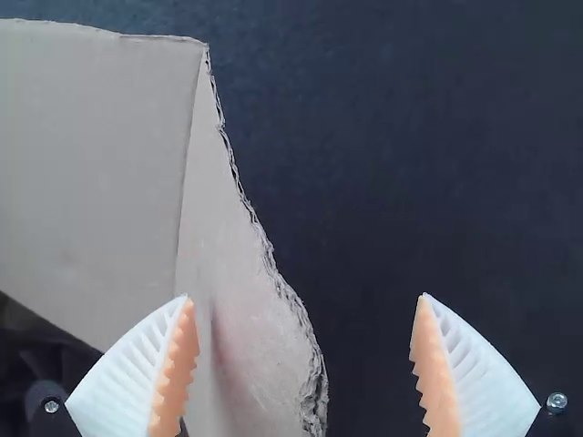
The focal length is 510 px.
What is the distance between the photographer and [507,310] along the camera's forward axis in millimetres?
257

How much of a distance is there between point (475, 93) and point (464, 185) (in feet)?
0.213

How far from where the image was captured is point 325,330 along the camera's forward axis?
0.867 ft

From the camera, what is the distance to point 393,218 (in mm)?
277

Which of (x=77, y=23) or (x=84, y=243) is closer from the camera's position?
(x=84, y=243)

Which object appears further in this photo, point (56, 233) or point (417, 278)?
point (417, 278)

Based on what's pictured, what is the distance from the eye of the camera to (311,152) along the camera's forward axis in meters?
0.291

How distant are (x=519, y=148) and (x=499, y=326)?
0.361 feet

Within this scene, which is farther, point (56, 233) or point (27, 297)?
point (27, 297)

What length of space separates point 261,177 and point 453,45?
0.517 feet

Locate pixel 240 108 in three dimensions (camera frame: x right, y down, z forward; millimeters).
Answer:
(-36, -75, 303)

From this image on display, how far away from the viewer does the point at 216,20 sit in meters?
0.323

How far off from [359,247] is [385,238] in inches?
0.61

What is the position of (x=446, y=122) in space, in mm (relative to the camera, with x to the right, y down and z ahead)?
(90, -65, 289)

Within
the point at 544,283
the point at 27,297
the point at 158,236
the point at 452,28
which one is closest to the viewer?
the point at 158,236

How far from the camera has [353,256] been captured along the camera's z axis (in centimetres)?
27.3

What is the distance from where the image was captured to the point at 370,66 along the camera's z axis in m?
0.303

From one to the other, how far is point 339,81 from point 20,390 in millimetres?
274

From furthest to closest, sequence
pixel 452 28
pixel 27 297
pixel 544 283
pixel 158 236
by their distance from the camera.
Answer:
pixel 452 28 > pixel 544 283 > pixel 27 297 > pixel 158 236

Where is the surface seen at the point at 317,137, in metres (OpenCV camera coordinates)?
(0.011, -0.055, 0.293)

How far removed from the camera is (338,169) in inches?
11.29

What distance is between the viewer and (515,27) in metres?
0.304

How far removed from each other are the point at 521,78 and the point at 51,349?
339 mm
